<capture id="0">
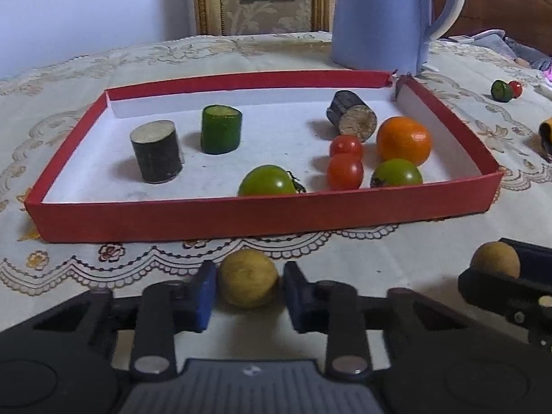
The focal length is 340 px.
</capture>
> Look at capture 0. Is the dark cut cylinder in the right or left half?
left
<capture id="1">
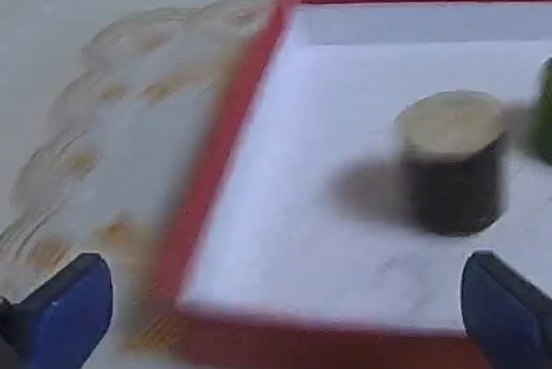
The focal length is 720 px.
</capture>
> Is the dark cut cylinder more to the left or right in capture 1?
right
